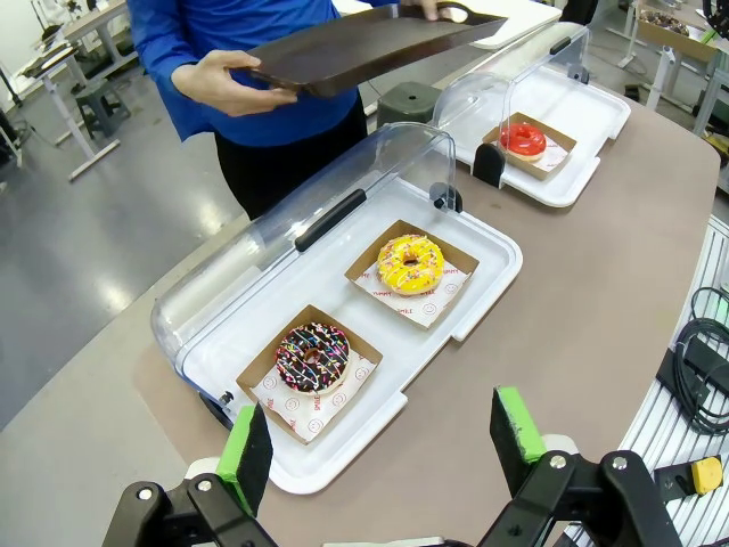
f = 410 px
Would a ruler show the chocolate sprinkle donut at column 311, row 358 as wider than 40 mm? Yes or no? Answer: Yes
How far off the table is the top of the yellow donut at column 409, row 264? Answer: 42 mm
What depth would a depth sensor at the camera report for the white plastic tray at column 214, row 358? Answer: 549 mm
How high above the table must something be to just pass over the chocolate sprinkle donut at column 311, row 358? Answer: 46 mm
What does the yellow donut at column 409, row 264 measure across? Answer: 92 mm
